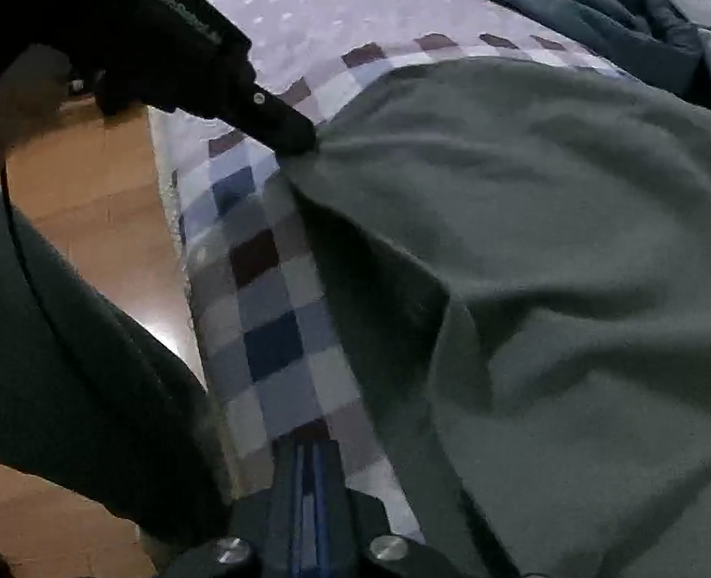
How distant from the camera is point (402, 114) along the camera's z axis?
216 millimetres

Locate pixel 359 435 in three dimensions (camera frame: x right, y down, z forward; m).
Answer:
(0.002, 0.049, 0.156)

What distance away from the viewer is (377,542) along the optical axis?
7.8cm

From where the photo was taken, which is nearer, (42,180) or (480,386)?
(480,386)

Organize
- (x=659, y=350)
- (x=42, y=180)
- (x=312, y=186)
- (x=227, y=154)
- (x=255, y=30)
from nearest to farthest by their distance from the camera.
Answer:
1. (x=659, y=350)
2. (x=312, y=186)
3. (x=227, y=154)
4. (x=255, y=30)
5. (x=42, y=180)

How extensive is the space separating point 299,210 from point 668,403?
0.17m

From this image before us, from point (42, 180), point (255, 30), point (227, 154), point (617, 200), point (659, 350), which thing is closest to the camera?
point (659, 350)

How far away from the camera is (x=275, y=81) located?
0.28 metres

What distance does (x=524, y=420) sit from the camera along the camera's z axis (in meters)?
0.14

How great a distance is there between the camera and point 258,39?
0.31 metres

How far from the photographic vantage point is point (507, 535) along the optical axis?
0.377ft

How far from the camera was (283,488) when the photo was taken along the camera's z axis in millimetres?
95

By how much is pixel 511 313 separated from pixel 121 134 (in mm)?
1204

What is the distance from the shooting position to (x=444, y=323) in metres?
0.15

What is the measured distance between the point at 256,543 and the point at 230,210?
18.9cm

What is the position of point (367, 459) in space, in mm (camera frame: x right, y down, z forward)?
(5, 56, 150)

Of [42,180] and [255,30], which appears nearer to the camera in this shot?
[255,30]

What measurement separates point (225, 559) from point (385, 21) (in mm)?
320

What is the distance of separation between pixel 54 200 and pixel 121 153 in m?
0.20

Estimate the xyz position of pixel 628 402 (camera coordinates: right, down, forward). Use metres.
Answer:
(0.087, 0.033, 0.129)

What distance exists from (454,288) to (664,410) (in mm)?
83

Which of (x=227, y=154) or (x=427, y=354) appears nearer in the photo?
(x=427, y=354)

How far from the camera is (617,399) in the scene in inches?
5.11
